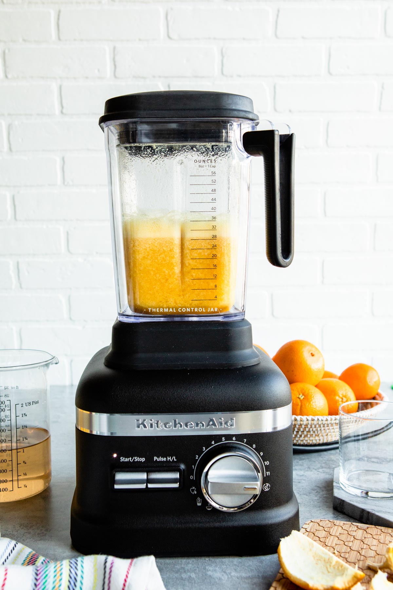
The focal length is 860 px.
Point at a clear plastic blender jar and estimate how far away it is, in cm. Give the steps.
Pixel: (188, 202)
Opposite edges: (185, 319), (192, 92)
Size in pixels = sqrt((192 - 185)^2 + (319 - 92)^2) = 227 px
Real size: about 23.7 cm
Depth = focal length * real size / size in pixels = 860 * 23.7 / 227 = 89.8 cm
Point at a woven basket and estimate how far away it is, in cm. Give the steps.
Pixel: (324, 426)
Opposite edges: (293, 436), (387, 400)
Size in pixels = sqrt((387 - 293)^2 + (436 - 400)^2) = 101 px
Real size: about 12.9 cm
Depth = focal length * real size / size in pixels = 860 * 12.9 / 101 = 109.8 cm
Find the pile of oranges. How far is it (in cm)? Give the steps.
Pixel: (322, 381)
Opposite edges: (258, 347), (371, 398)
Size in pixels = sqrt((371 - 258)^2 + (398 - 347)^2) = 124 px
Real size: about 17.0 cm
Depth = focal length * real size / size in pixels = 860 * 17.0 / 124 = 117.9 cm
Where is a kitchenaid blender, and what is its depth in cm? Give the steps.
Pixel: (187, 339)
Opposite edges: (177, 554), (194, 94)
Size in pixels = sqrt((194 - 177)^2 + (554 - 94)^2) = 460 px
Real size: about 46.5 cm
Depth = focal length * real size / size in pixels = 860 * 46.5 / 460 = 86.9 cm
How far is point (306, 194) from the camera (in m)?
1.581
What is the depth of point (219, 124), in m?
0.894
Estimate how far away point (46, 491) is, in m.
1.006
